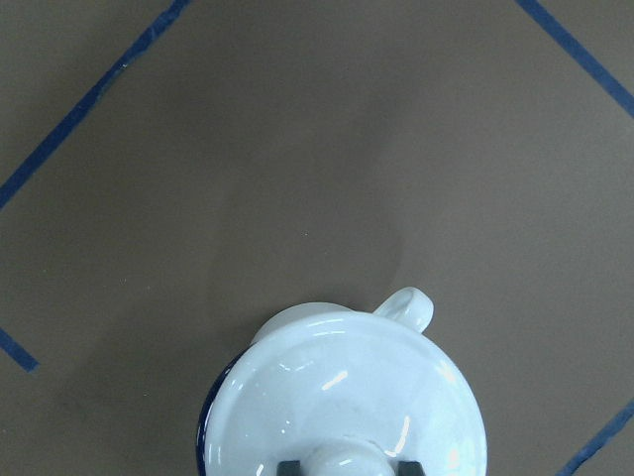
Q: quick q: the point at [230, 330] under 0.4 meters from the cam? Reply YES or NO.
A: YES
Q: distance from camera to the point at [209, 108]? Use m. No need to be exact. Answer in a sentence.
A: The point at [209, 108] lies at roughly 0.29 meters from the camera.
